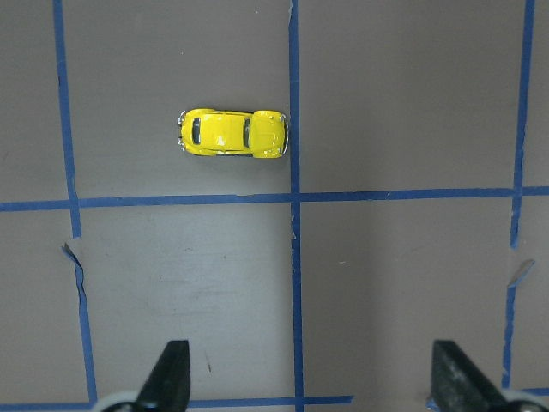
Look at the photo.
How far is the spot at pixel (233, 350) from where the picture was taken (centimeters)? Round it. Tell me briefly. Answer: The depth of the spot at pixel (233, 350) is 46 cm.
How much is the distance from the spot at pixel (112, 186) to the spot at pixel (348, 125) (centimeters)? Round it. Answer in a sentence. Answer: The spot at pixel (348, 125) lies at a distance from the spot at pixel (112, 186) of about 26 cm.
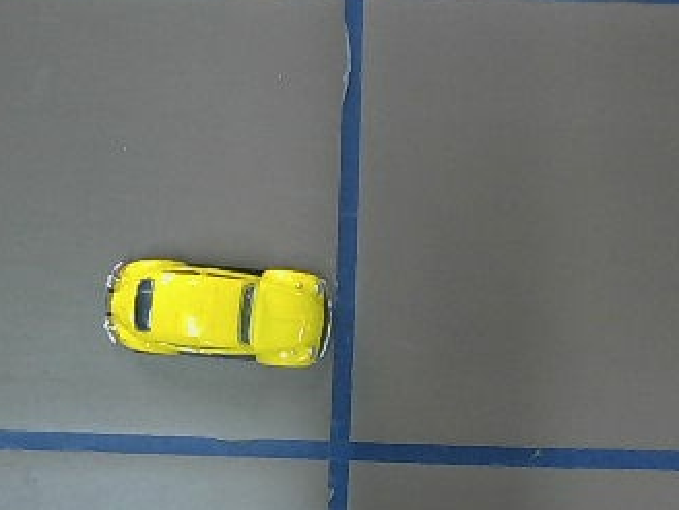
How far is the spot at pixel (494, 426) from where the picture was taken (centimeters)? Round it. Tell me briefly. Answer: The depth of the spot at pixel (494, 426) is 49 cm.
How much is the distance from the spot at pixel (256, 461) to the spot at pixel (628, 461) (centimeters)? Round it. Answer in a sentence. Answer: The spot at pixel (628, 461) lies at a distance from the spot at pixel (256, 461) of about 19 cm.
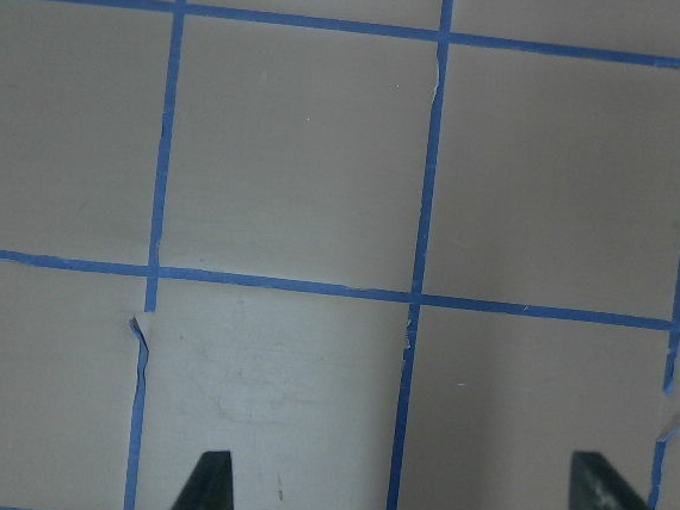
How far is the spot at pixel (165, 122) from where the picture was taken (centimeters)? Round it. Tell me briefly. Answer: The depth of the spot at pixel (165, 122) is 51 cm.
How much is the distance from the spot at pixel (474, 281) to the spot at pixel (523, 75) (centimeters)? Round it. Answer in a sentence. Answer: The spot at pixel (523, 75) lies at a distance from the spot at pixel (474, 281) of about 19 cm.
